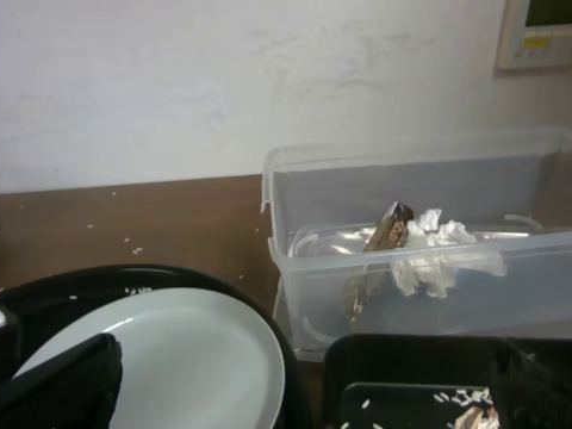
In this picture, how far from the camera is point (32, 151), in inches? 23.8 inches
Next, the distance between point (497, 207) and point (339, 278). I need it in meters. 0.292 meters
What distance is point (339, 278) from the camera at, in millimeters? 255 millimeters
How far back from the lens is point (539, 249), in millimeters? 253 millimeters
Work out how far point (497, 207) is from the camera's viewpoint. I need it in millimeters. 446 millimeters
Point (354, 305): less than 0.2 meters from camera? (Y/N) N
